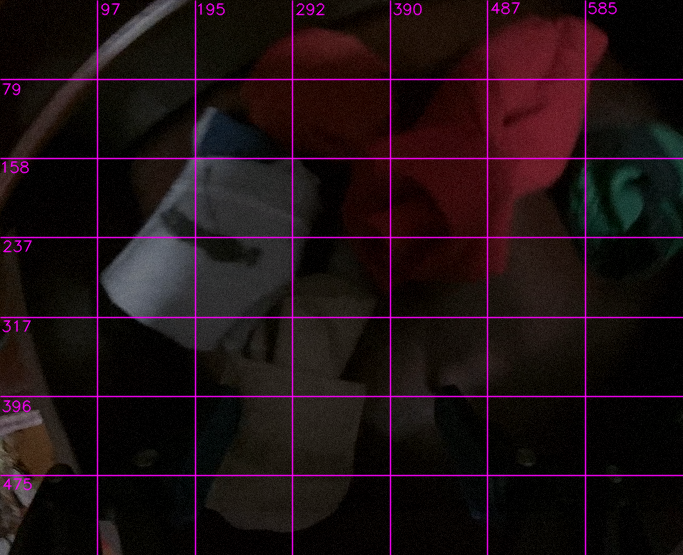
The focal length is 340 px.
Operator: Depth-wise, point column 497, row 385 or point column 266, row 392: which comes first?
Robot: Point column 266, row 392
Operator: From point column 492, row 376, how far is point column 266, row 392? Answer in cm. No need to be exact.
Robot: Around 9 centimetres
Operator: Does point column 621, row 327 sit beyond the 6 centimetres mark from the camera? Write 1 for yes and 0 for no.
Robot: 1
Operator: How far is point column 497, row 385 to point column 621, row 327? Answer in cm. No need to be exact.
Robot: Around 7 centimetres
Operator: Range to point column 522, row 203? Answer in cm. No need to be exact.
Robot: Around 12 centimetres
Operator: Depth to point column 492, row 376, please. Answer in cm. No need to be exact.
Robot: Around 12 centimetres
